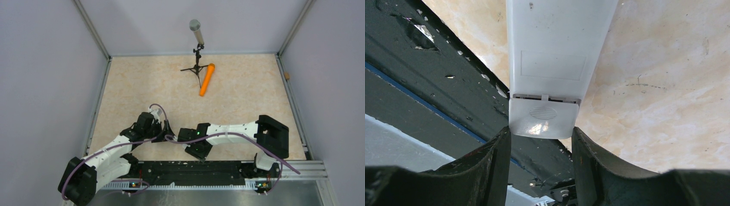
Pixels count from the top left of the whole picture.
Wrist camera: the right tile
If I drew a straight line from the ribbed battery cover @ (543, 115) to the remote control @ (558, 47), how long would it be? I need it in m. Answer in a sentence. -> distance from the ribbed battery cover @ (543, 115) to the remote control @ (558, 47) is roughly 0.052 metres
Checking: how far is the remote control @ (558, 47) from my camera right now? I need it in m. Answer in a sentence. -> From the viewpoint of this photo, the remote control @ (558, 47) is 0.102 metres away.
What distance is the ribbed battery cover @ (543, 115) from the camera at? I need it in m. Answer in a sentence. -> The ribbed battery cover @ (543, 115) has a depth from the camera of 0.135 metres.
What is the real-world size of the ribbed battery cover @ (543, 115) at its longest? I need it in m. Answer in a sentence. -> From one end to the other, the ribbed battery cover @ (543, 115) is roughly 0.048 metres.
